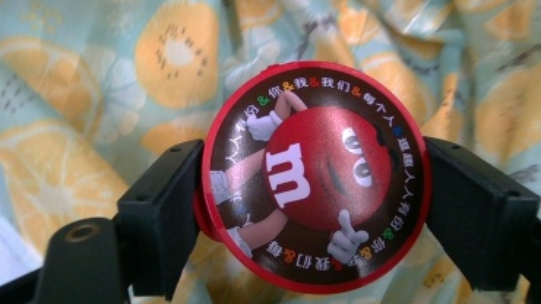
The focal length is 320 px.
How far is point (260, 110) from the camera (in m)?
0.088
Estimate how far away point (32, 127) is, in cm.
10.0
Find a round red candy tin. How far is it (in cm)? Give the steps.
Location: (316, 164)
Edges: (220, 113), (412, 241)
Span in the image = sqrt((412 - 220)**2 + (241 - 113)**2) = 231 px
Actual span ~ 6.3 cm
Distance from the camera = focal length * actual span / span in the image = 320 * 6.3 / 231 = 8.7 cm
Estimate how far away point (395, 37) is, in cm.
17.5
